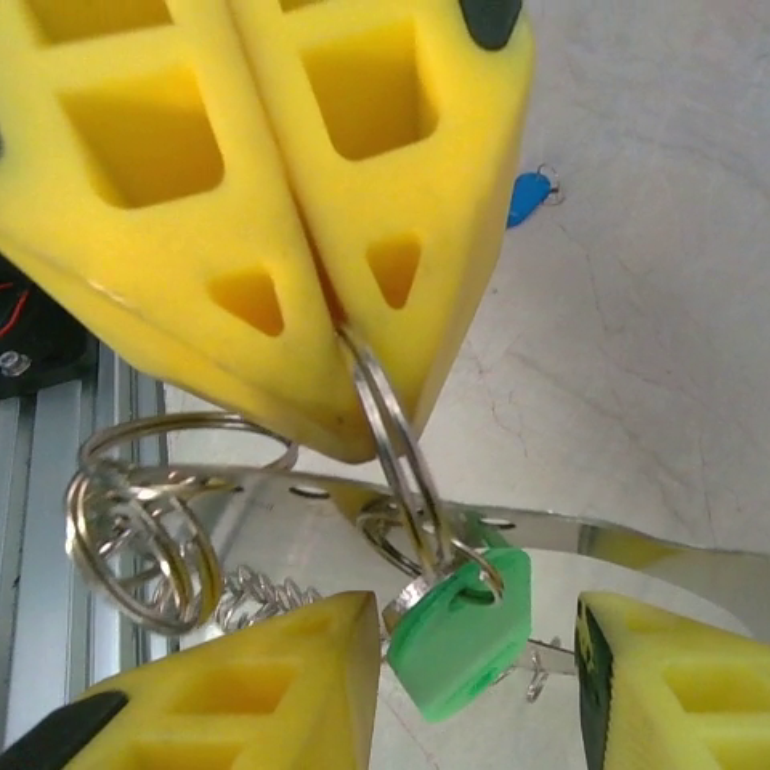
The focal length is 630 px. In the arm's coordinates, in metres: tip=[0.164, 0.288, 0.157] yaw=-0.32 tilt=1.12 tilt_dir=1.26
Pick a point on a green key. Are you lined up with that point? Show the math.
Green key: at (462, 631)
Going straight down, the gripper lands at: (478, 640)
Gap right in the image ≈ -0.003 m
Gap up in the image ≈ 0.001 m
Image right, in the arm's axes = (cos(yaw), sin(yaw)) = (cos(-0.32), sin(-0.32)) = (0.949, -0.315)
Image up, in the arm's axes = (-sin(yaw), cos(yaw)) = (0.315, 0.949)
Move = gap right * image right + gap up * image up = -0.003 * (0.949, -0.315) + 0.001 * (0.315, 0.949) = (-0.003, 0.002) m
Goal = tip + move = (0.164, 0.288) + (-0.003, 0.002) = (0.161, 0.290) m
Distance to move = sqrt((-0.003)^2 + 0.002^2) = 0.004 m
Lined up (within 0.02 m)? 0.004 < 0.02, so yes
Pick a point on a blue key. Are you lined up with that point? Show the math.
Blue key: at (526, 196)
Going straight down, the gripper lands at: (478, 640)
Gap right in the image ≈ 0.029 m
Gap up in the image ≈ 0.290 m
Image right, in the arm's axes = (cos(yaw), sin(yaw)) = (cos(-0.32), sin(-0.32)) = (0.949, -0.315)
Image up, in the arm's axes = (-sin(yaw), cos(yaw)) = (0.315, 0.949)
Move = gap right * image right + gap up * image up = 0.029 * (0.949, -0.315) + 0.290 * (0.315, 0.949) = (0.119, 0.266) m
Goal = tip + move = (0.164, 0.288) + (0.119, 0.266) = (0.283, 0.554) m
Distance to move = sqrt(0.119^2 + 0.266^2) = 0.291 m
Lined up (within 0.02 m)? 0.291 >= 0.02, so no
